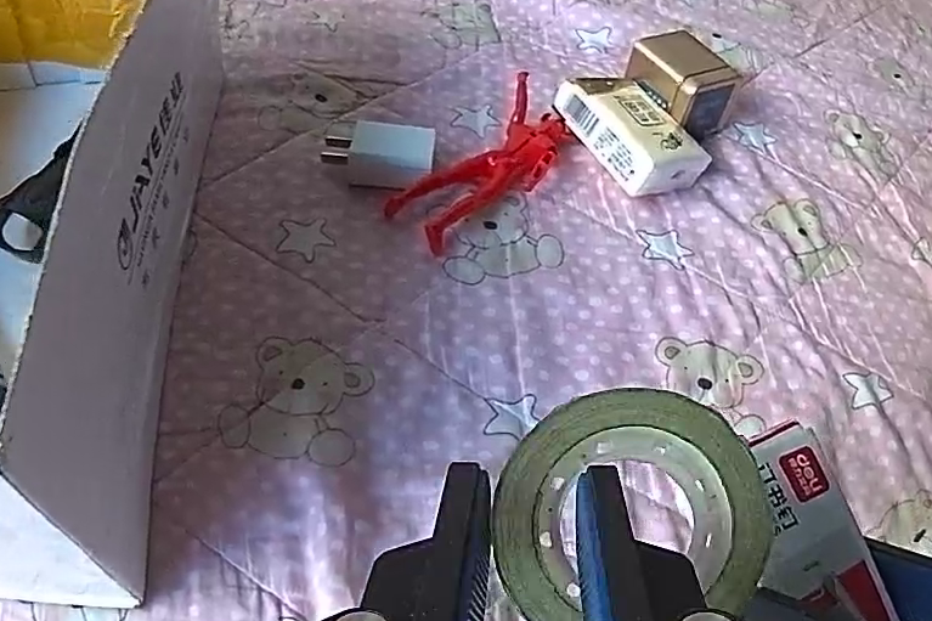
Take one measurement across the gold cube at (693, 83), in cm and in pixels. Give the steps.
Real size: about 6.7 cm
Edge pixels: (643, 36), (726, 114)
Size in pixels = sqrt((726 - 643)^2 + (114 - 36)^2) = 114 px
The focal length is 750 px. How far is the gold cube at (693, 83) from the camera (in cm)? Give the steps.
Depth = focal length * real size / size in pixels = 750 * 6.7 / 114 = 44.1 cm
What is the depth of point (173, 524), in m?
0.248
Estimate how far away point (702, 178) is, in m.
0.420
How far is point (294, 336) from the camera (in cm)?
30.8
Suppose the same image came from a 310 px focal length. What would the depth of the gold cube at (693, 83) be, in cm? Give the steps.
Depth = focal length * real size / size in pixels = 310 * 6.7 / 114 = 18.2 cm
